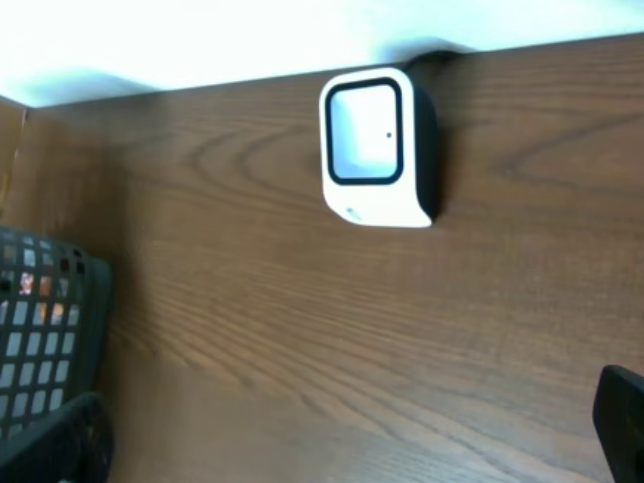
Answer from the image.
Report the point-to-point distance between point (504, 43) and point (641, 195). (Unit: mm) Tell me briefly. Answer: 175 mm or so.
Distance to point (504, 43) exceeds distance to point (536, 442) by how much, in mm? Tell me briefly. Answer: 64 mm behind.
How far back from the lens is point (591, 430), in mm? Tell me briefly. Answer: Estimated at 331 mm.
In terms of distance to the camera, which is greater: point (104, 5) or point (393, 114)? Tell me briefly. Answer: Looks like point (104, 5).
